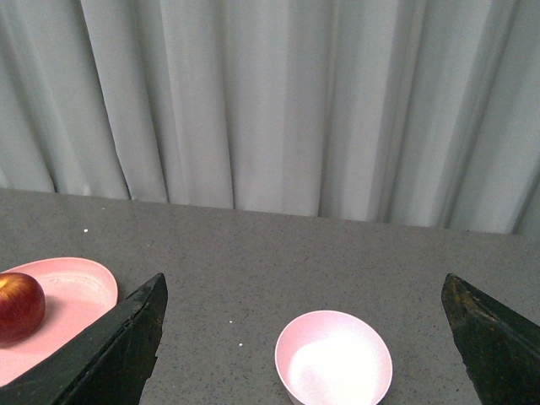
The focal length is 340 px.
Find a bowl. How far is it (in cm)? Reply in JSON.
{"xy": [332, 359], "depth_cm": 40.2}
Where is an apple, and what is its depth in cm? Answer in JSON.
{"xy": [21, 291], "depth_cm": 40.8}
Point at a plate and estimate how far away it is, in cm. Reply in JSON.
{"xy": [79, 287], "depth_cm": 49.9}
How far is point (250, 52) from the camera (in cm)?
54.2
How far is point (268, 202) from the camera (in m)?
0.691
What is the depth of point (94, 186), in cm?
71.7
